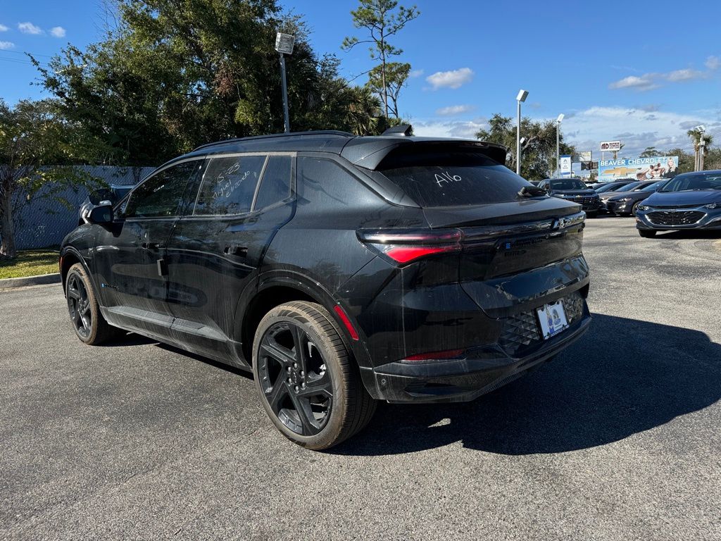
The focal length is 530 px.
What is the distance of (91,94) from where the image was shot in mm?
22406

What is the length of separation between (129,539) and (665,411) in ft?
10.1

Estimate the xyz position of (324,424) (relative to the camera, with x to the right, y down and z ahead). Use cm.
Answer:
(-20, 84, 287)

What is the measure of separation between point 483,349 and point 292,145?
1.75 m

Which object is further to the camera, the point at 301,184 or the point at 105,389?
the point at 105,389

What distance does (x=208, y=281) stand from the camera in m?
3.47

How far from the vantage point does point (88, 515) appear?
96.0 inches

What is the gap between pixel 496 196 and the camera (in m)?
3.08

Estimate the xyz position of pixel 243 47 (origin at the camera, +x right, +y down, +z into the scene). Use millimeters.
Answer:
(-4827, -9230, 21797)

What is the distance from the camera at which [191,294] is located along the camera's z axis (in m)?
3.64

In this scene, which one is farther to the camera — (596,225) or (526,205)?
(596,225)

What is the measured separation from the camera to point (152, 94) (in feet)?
74.8

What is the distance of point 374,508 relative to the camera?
7.93 feet

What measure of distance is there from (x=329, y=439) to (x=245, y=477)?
48 centimetres

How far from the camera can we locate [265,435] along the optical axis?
3188 mm

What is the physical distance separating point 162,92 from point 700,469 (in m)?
24.4

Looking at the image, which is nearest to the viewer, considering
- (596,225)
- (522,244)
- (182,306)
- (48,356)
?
(522,244)

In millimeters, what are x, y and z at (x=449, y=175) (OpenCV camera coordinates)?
(515, -548, 3043)

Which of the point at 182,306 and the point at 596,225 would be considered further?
the point at 596,225

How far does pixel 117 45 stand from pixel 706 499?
26.8 metres

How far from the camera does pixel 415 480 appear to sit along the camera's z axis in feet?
8.65

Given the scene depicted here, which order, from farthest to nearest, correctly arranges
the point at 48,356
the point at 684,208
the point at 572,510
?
the point at 684,208 → the point at 48,356 → the point at 572,510

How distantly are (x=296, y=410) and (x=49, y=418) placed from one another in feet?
5.97
